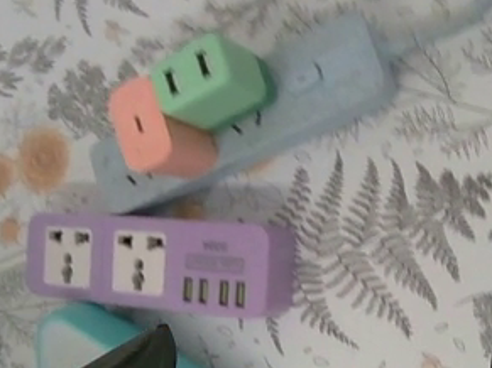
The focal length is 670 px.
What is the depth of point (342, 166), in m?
0.349
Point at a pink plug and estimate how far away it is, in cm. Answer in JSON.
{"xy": [159, 144], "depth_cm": 30.7}
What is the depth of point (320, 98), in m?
0.324
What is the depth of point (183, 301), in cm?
34.9
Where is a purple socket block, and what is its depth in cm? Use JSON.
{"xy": [141, 262], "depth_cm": 36.3}
